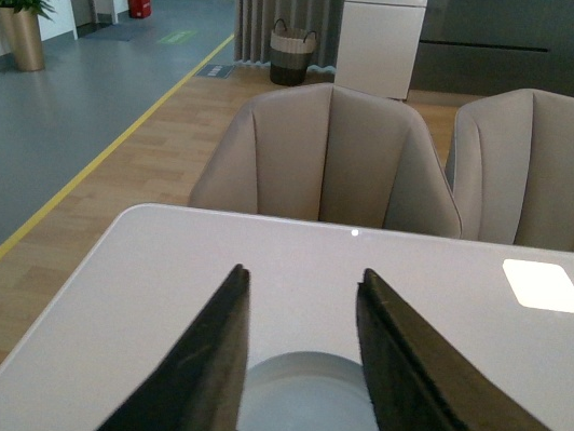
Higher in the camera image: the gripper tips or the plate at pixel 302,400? The gripper tips.
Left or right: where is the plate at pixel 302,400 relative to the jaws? Right.
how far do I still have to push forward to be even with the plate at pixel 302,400 ~19.5 cm.
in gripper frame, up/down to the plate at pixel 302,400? 33.6 cm down.
